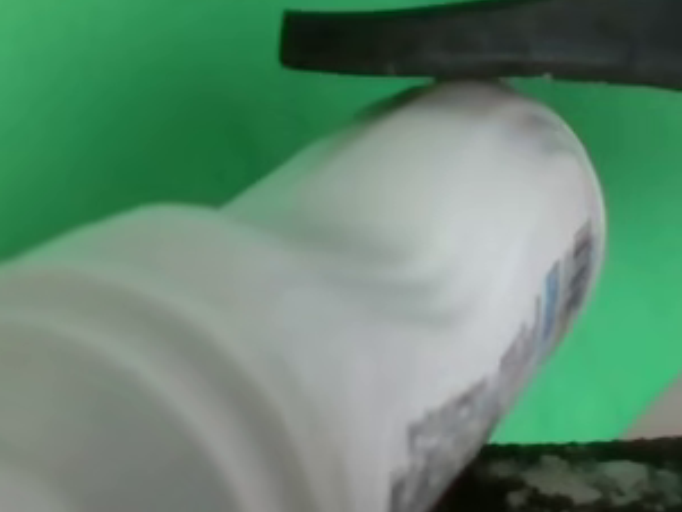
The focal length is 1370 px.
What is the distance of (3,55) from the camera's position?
34.5 cm

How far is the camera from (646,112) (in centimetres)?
48.4

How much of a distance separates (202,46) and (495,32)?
0.21m

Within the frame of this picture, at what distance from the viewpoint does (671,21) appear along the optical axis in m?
0.17

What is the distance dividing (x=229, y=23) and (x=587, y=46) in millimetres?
224

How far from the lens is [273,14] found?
1.285 ft

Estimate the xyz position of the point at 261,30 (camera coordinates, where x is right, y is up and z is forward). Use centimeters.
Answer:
(-2.2, 6.4, 39.0)

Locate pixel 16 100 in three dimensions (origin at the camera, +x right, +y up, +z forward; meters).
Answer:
(-0.080, 0.039, 0.348)

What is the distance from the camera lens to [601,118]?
1.538 feet

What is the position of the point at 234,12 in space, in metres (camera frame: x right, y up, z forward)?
(-0.030, 0.068, 0.384)

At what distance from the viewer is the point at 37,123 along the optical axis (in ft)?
1.15

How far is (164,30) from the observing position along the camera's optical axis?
0.37 m

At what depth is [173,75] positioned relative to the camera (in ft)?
1.23

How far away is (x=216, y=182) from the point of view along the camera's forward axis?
0.38m

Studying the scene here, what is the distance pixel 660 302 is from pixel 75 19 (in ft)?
0.79

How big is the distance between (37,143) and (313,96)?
0.09 metres
